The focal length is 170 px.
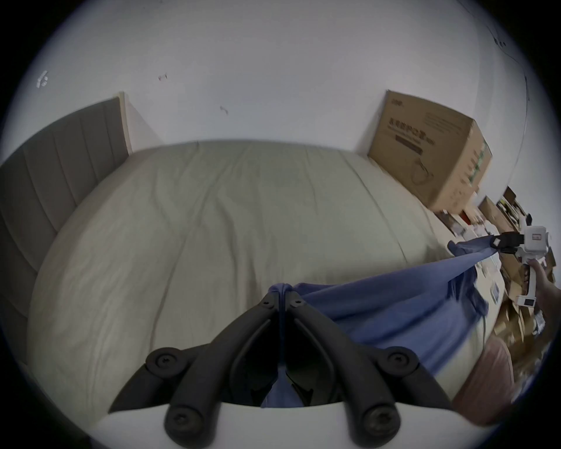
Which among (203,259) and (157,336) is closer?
(157,336)

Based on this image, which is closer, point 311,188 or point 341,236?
point 341,236

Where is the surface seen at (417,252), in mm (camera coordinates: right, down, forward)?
(374, 73, 350)

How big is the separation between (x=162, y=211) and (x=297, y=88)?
832mm

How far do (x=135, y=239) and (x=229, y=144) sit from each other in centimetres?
62.6

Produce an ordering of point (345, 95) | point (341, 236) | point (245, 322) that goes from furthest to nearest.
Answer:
point (345, 95), point (341, 236), point (245, 322)

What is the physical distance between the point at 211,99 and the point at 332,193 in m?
0.745

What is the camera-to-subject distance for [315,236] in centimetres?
34.3

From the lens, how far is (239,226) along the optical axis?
0.334m

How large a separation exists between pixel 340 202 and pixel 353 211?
4.7 cm

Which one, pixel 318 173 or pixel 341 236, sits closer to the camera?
pixel 341 236

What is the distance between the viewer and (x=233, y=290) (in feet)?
0.769

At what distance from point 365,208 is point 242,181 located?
0.375 meters

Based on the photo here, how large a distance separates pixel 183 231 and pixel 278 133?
0.764 metres

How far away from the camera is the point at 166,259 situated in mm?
250

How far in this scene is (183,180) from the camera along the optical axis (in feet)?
1.451

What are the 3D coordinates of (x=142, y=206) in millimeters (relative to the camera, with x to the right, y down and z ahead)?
(-367, -51, 339)

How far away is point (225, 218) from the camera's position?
0.345 meters

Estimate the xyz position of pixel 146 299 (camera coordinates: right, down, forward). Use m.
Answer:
(-0.213, 0.118, 0.190)

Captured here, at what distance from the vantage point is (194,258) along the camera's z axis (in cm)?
26.3

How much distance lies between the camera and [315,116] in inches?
30.88

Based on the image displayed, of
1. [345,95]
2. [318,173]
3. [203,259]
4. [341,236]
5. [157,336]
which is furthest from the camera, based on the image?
[345,95]

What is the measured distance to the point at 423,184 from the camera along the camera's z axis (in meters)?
0.595
